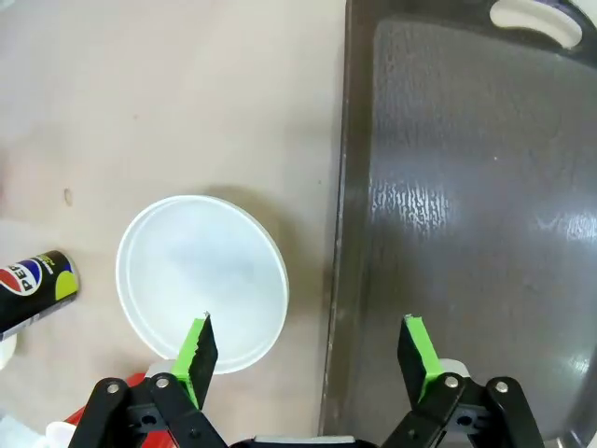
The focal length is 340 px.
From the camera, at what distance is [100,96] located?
229mm

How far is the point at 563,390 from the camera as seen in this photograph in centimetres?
21.9

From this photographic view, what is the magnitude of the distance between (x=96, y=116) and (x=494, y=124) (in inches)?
11.91

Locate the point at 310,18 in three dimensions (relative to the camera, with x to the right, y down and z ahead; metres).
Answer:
(0.005, -0.147, 0.201)

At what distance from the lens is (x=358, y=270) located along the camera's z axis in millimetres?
222

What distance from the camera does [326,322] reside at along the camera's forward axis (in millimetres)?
236

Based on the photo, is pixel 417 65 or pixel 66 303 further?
pixel 66 303

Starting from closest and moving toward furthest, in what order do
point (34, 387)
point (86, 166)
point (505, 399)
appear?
point (505, 399) → point (86, 166) → point (34, 387)

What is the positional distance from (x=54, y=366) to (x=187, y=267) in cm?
23.6

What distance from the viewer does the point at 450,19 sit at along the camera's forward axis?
18.3cm

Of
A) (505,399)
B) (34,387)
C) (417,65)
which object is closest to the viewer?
(505,399)

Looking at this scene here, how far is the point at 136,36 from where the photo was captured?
0.713 feet

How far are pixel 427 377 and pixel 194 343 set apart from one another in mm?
80

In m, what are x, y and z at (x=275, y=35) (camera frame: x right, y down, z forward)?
(-0.019, -0.135, 0.206)

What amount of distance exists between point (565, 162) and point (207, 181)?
0.262 meters

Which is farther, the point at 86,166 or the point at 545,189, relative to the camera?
the point at 86,166

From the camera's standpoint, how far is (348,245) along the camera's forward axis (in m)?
0.221

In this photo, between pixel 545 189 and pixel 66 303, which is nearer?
pixel 545 189

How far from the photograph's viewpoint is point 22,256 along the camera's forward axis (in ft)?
0.877

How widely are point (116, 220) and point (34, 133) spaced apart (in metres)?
0.137

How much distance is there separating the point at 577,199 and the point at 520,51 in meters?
0.116

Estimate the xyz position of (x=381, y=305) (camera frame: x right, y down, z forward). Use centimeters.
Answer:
(5.4, 5.1, 22.5)

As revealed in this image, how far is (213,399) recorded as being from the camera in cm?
26.2
